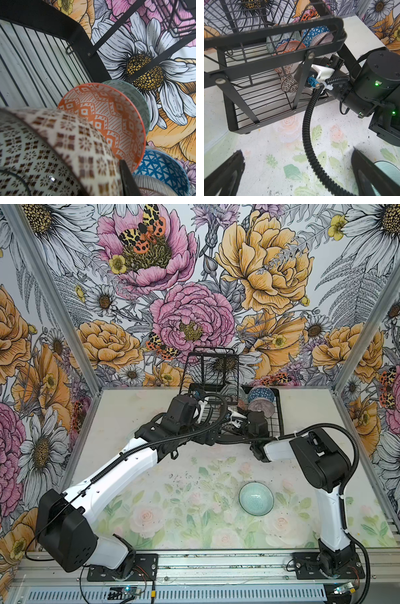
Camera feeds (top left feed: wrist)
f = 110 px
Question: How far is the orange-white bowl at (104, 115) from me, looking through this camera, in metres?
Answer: 0.173 metres

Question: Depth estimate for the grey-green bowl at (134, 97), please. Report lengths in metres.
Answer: 0.168 metres

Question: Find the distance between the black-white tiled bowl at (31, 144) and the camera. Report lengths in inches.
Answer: 4.4 inches

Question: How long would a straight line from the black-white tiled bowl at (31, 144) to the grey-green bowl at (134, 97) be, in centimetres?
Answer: 14.2 centimetres

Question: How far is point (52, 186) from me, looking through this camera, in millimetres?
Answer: 114 millimetres

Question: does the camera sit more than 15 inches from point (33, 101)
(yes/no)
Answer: no

